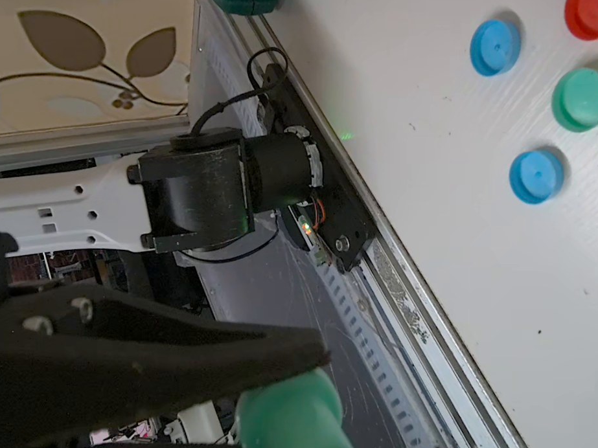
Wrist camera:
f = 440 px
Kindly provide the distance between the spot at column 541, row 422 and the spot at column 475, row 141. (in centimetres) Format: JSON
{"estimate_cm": 15.9}
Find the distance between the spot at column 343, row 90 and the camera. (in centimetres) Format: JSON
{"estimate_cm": 33.1}
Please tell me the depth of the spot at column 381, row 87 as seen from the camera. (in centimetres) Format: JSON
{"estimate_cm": 29.5}
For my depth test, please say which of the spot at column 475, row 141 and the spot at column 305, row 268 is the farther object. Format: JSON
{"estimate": "spot at column 305, row 268"}
